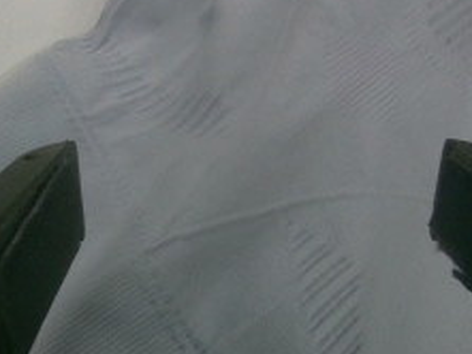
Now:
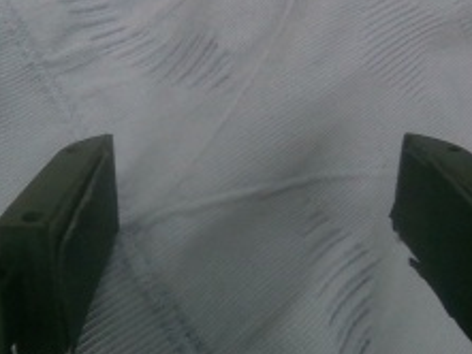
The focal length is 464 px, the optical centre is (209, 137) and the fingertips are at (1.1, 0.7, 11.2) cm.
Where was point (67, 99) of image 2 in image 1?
[100, 147]
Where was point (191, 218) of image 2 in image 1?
[189, 241]
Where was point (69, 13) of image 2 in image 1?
[102, 75]
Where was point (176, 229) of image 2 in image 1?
[177, 250]
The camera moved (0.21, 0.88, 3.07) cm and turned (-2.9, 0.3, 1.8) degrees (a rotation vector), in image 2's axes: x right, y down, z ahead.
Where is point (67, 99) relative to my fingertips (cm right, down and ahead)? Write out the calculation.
Match in image 1: (100, 147)
Lens distortion: small
Corrected for the turn = (100, 147) rotated by (2.9, -0.3, -1.8) degrees = (97, 127)
Disparity in x = 97 - 67 = 30 px
Pixels from centre = 97 - 209 = -112 px
Depth = (focal length * move right - pixels from centre * move ahead) / disparity = (464 * 0.21 - (-112) * 3.07) / 30 = (97.44 - (-343.84)) / 30 = 441.28 / 30 = 14.7 cm
Right of the camera = (x - centre x) * depth / focal length = (67 - 209) * 14.7 / 464 = -4.5 cm
Down from the camera = (y - centre y) * depth / focal length = (99 - 137) * 14.7 / 464 = -1.2 cm
From the fingertips = (right, down, depth) - fingertips = (-4.5, -1.2, 14.7) - (1.1, 0.7, 11.2) = (-5.6, -1.9, 3.5) cm
If I closed now, would that point be between the fingertips? no
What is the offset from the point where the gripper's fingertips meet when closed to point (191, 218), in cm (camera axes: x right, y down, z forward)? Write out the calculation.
Match in image 1: (189, 241)
Lens distortion: too large to triangulate
Estimated depth ~ 12.5 cm
Right of the camera = (x - centre x) * depth / focal length = (191 - 209) * 12.5 / 464 = -0.5 cm
Down from the camera = (y - centre y) * depth / focal length = (218 - 137) * 12.5 / 464 = 2.2 cm
From the fingertips = (right, down, depth) - fingertips = (-0.5, 2.2, 12.5) - (1.1, 0.7, 11.2) = (-1.6, 1.5, 1.3) cm
If I closed now, would that point be between the fingertips? no
